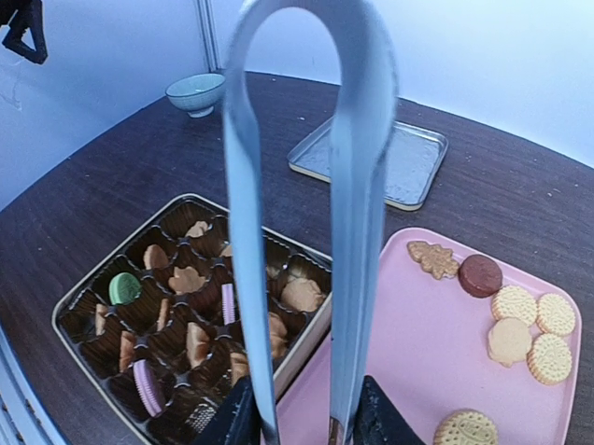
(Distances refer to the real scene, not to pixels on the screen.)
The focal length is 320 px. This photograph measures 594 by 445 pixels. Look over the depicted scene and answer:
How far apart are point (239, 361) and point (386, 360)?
11.4cm

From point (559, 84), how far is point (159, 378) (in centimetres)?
68.6

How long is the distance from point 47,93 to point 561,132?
974 mm

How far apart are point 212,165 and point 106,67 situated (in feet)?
1.28

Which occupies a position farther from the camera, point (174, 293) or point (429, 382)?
point (174, 293)

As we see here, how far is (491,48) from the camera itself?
1.399ft

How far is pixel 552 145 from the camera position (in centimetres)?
45.7

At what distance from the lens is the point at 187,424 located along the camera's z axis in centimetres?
18.9

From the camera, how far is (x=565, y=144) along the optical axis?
0.44 m

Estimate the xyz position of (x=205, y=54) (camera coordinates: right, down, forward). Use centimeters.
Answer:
(-25.0, -45.8, 75.9)

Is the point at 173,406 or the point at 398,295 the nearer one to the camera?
the point at 173,406

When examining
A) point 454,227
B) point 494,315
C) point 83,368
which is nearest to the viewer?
point 83,368

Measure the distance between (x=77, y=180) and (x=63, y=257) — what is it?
0.18 m

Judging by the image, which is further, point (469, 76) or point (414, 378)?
point (469, 76)

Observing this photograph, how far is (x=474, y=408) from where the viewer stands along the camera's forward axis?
7.38 inches

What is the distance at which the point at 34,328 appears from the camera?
0.812ft

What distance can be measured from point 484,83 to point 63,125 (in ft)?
2.67

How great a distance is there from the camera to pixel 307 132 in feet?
1.56

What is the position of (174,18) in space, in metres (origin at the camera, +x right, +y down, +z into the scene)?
(-0.302, -0.499, 0.623)

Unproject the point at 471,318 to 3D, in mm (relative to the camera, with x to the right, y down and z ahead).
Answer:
(153, 85, 242)

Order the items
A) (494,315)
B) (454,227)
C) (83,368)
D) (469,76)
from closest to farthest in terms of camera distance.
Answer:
(83,368), (494,315), (454,227), (469,76)

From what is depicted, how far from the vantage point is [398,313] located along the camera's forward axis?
0.25 metres

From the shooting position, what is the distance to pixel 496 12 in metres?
0.38
